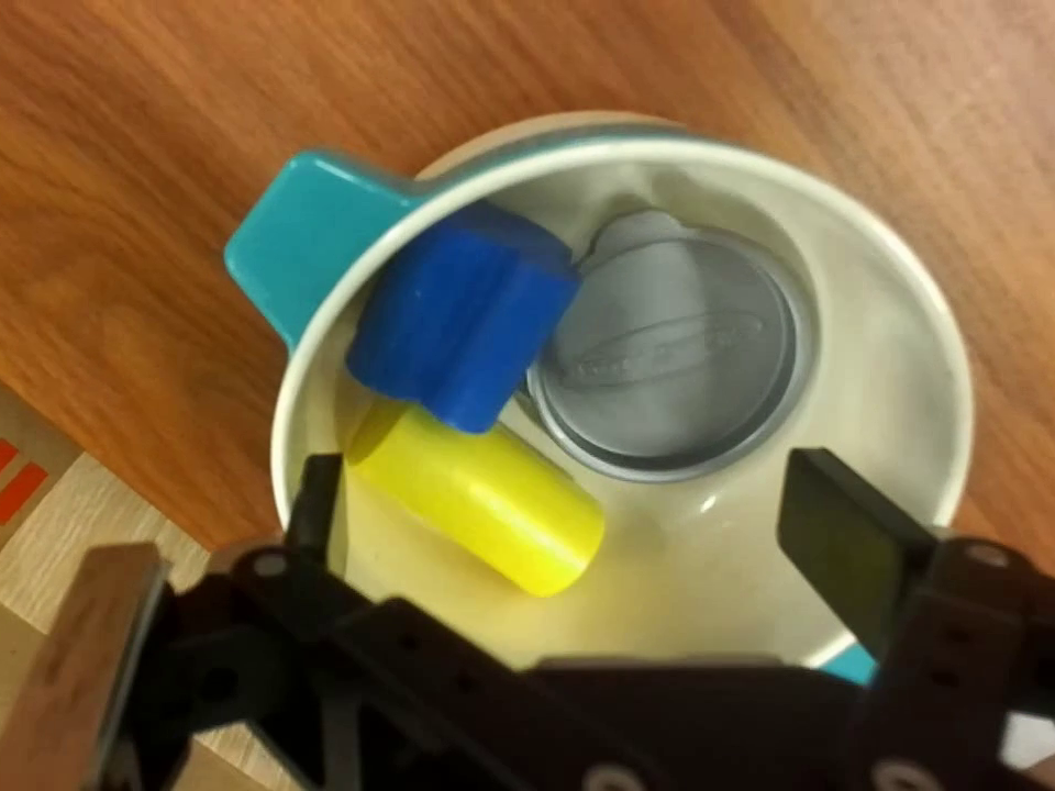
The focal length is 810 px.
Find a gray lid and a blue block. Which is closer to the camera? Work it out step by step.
Gray lid: pixel (665, 382), depth ≈ 20.1 cm
Blue block: pixel (479, 281), depth ≈ 15.9 cm
Depths: 15.9 < 20.1
Closer: blue block
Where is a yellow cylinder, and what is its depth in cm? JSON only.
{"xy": [474, 481], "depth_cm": 18.6}
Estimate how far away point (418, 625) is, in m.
0.094
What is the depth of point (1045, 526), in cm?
21.9
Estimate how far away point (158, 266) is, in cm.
20.3
